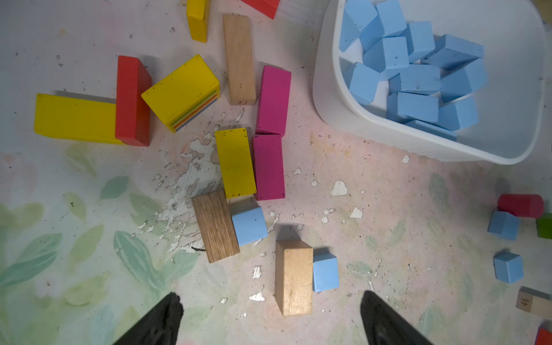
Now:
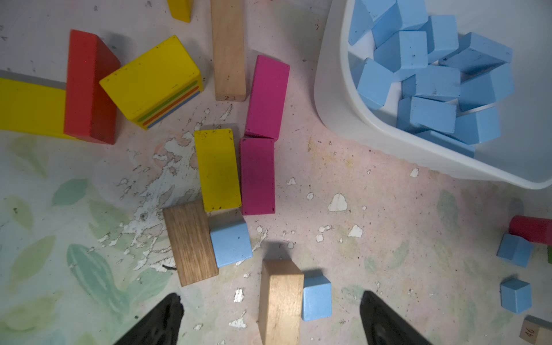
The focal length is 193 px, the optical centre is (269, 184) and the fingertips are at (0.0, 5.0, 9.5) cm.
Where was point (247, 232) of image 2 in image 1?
[262, 216]
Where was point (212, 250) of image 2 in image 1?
[233, 231]
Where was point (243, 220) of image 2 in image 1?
[258, 205]
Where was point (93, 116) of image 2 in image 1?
[136, 123]
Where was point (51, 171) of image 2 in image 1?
[99, 171]
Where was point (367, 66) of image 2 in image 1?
[357, 69]
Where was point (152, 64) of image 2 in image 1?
[181, 79]
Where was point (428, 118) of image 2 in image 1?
[414, 109]
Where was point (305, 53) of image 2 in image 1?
[303, 61]
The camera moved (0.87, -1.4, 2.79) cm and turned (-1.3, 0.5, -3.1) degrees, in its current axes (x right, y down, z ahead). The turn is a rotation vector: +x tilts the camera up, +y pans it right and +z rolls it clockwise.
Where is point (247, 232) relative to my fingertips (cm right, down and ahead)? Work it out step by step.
Match in image 1: (262, 216)
Lens distortion: small
Without the rotation = (262, 216) rotated by (1.3, -0.5, 3.1) degrees = (259, 211)
Disparity in y = 211 − 232 = -21 px
Pixels from centre = 211 − 184 = 27 px
Depth = (focal length × move down − pixels from centre × move ahead) ÷ disparity = (193 × (-1.4) − 27 × 2.79) ÷ (-21) = (-270.2 − 75.33) ÷ (-21) = -345.53 ÷ (-21) = 16.5 cm
Right of the camera ≈ -1.9 cm
Down from the camera ≈ 3.8 cm
Offset = (right, down, depth) − fingertips = (-1.9, 3.8, 16.5) − (0.0, 5.0, 9.5) = (-1.9, -1.2, 7.0) cm
Between the fingers? no
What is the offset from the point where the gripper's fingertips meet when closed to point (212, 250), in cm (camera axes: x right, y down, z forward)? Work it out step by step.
Match in image 1: (233, 231)
Lens distortion: small
Without the rotation = (233, 231) rotated by (1.3, -0.5, 3.1) degrees = (229, 224)
Disparity in y = 224 − 250 = -26 px
Pixels from centre = 224 − 184 = 40 px
Depth = (focal length × move down − pixels from centre × move ahead) ÷ disparity = (193 × (-1.4) − 40 × 2.79) ÷ (-26) = (-270.2 − 111.6) ÷ (-26) = -381.8 ÷ (-26) = 14.7 cm
Right of the camera ≈ -4.4 cm
Down from the camera ≈ 4.7 cm
Offset = (right, down, depth) − fingertips = (-4.4, 4.7, 14.7) − (0.0, 5.0, 9.5) = (-4.4, -0.3, 5.2) cm
Between the fingers? no
